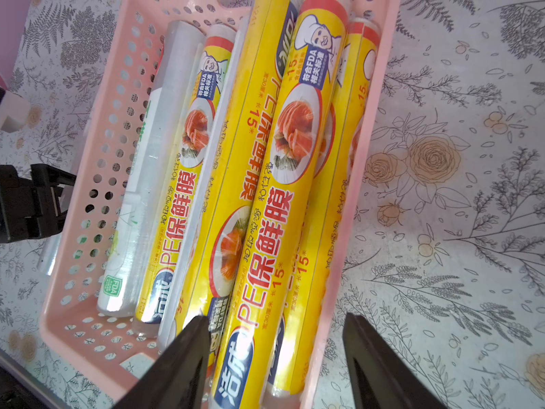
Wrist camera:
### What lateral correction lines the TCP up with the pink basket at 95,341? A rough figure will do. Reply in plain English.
Laterally, the pink basket at 95,341 lies away from the gripper tips by 0.17 m to the left.

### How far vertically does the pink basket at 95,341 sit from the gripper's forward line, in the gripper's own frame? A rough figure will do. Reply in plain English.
On the wrist cam picture, the pink basket at 95,341 is away from where the fingers aim, vertically, by 0.12 m down.

